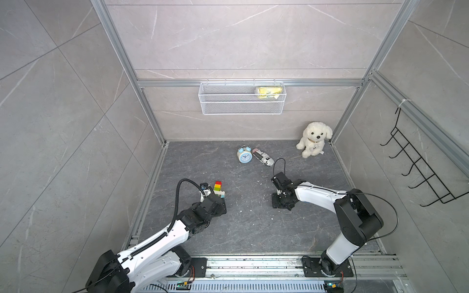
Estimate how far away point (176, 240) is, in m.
0.515
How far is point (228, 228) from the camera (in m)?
0.858
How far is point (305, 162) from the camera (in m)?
1.115
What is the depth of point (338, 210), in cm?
48.1
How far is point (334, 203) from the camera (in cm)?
49.3
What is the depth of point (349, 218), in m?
0.466
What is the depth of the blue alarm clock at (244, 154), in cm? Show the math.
Physical size ≈ 11.7 cm
Endpoints: (244, 144), (244, 163)
Size in pixels = 163 − 144 = 19 px
Focal length ≈ 180 px
Depth = focal length × physical size ÷ size in pixels = 180 × 11.7 ÷ 19 = 110.8 cm
